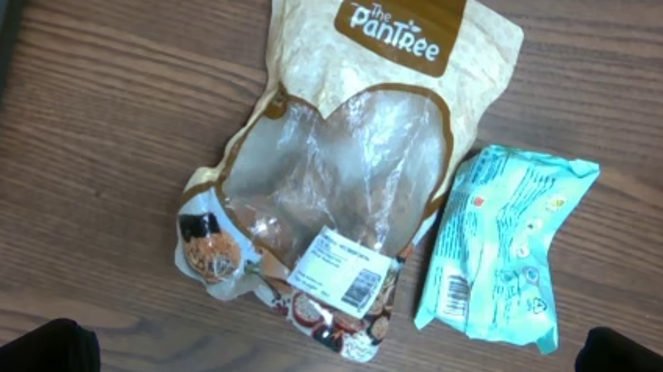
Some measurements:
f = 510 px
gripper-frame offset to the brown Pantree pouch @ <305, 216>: left 14 mm, down 72 mm and forward 166 mm
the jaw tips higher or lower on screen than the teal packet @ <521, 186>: lower
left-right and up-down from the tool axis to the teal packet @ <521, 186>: right 106 mm and down 62 mm
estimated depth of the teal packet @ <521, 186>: 286 mm
